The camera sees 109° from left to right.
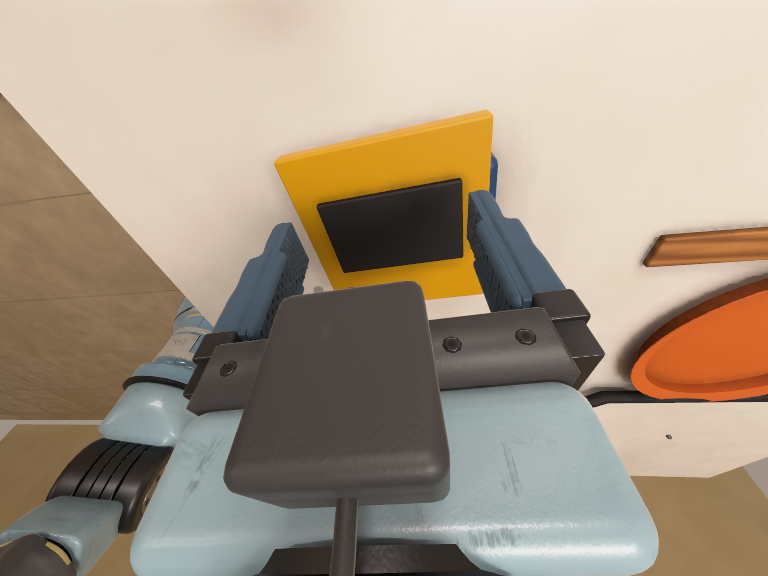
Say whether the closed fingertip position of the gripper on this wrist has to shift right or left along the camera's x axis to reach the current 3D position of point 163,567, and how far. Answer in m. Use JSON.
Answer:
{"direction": "left", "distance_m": 0.038}

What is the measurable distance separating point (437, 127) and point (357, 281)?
149 mm

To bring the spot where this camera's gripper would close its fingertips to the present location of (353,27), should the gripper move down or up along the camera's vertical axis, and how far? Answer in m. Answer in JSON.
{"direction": "up", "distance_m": 0.150}

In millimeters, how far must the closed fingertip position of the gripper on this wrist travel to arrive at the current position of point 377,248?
80

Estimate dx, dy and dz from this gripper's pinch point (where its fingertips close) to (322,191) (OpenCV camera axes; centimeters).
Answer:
(-4.5, -4.0, 5.3)

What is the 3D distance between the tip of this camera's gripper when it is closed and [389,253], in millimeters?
83

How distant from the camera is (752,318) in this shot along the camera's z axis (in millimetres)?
369

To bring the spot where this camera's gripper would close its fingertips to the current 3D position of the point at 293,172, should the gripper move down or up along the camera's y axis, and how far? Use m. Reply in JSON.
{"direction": "up", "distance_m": 0.050}

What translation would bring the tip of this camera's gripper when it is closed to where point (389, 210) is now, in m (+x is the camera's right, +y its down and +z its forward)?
(0.006, -0.026, 0.054)

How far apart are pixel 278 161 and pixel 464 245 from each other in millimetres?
159

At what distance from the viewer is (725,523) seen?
2.108 m

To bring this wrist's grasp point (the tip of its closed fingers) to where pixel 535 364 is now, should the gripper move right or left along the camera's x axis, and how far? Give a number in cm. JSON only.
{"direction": "right", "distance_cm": 3.6}

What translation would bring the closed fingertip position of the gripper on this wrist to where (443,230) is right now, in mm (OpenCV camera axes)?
(49, -13, 64)

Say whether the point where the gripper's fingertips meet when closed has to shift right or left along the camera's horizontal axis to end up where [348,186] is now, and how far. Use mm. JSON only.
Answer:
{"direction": "left", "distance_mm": 25}

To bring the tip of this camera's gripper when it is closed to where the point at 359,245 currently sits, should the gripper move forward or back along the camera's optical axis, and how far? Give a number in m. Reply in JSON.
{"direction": "forward", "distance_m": 0.078}

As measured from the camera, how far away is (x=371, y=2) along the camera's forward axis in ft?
0.604

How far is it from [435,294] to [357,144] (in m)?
0.156

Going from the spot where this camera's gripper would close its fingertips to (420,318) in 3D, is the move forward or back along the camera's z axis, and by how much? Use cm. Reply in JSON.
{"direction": "back", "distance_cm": 10.5}

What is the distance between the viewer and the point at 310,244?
0.326 metres

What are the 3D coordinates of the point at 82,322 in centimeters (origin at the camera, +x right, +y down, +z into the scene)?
(-209.0, 23.9, 189.7)
